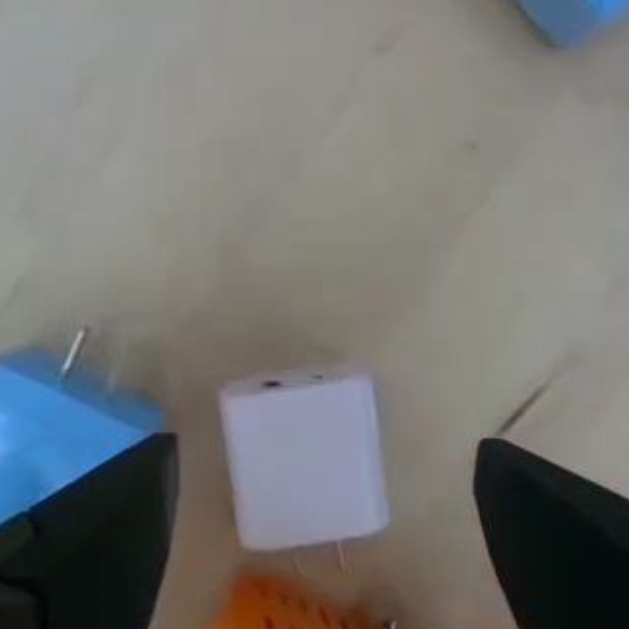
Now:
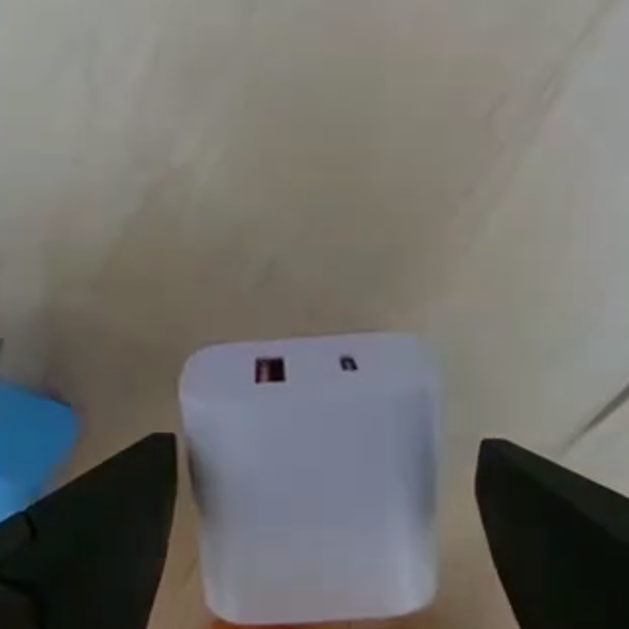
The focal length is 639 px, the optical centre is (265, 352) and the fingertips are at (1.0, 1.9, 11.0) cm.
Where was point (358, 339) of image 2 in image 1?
[329, 365]
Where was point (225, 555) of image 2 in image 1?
[247, 506]
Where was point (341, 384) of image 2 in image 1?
[314, 390]
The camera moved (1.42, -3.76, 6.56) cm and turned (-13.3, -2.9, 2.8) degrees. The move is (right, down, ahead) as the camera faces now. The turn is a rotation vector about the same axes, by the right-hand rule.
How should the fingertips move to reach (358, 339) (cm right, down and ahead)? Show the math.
Match in image 1: (329, 365)
Lens distortion: small
Corrected for the turn = (329, 365) rotated by (13.3, 2.9, -2.8) degrees = (361, 210)
Disparity in y = 210 - 339 = -129 px
Pixels from centre = 210 - 352 = -142 px
Depth = (focal length · move down - pixels from centre · move ahead) / disparity = (639 · (-3.76) - (-142) · 6.56) / (-129) = (-2402.64 - (-931.52)) / (-129) = -1471.12 / (-129) = 11.4 cm
Right of the camera = (x - centre x) · depth / focal length = (358 - 265) · 11.4 / 639 = 1.7 cm
Down from the camera = (y - centre y) · depth / focal length = (339 - 352) · 11.4 / 639 = -0.2 cm
From the fingertips = (right, down, depth) - fingertips = (1.7, -0.2, 11.4) - (1.0, 1.9, 11.0) = (0.7, -2.1, 0.4) cm
Between the fingers? no
